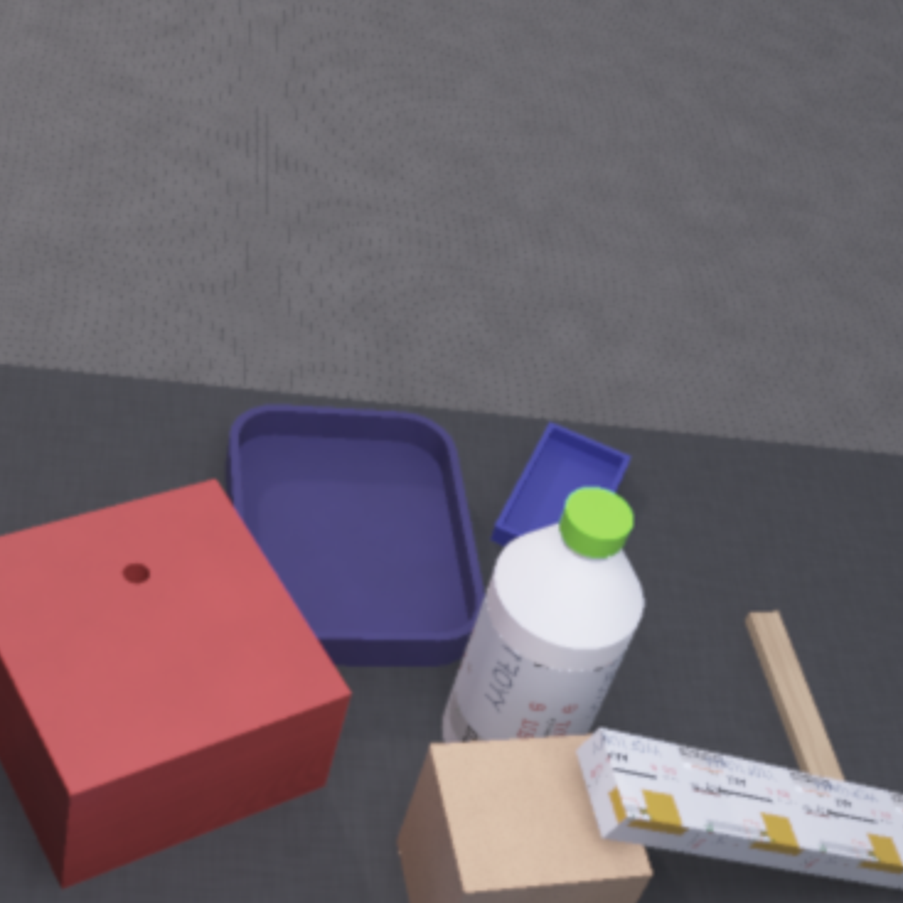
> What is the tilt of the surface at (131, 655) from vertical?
90 degrees
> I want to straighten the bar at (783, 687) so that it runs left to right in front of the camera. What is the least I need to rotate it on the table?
80 degrees
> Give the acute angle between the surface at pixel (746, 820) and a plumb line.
68 degrees
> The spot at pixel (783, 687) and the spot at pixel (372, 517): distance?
24.1 centimeters
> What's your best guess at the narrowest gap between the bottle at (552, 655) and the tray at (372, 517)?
1.6 centimeters
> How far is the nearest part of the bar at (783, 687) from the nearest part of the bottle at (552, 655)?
11.8 centimeters
